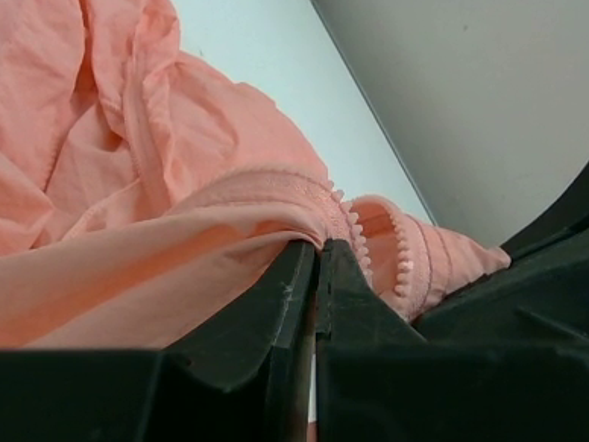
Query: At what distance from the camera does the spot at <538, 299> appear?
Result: Somewhere near 0.174 m.
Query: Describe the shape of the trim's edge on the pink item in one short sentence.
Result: The trim has a scalloped edge with a row of small rounded bumps.
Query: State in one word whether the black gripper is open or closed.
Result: Closed
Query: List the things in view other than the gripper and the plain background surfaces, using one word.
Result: Cloth
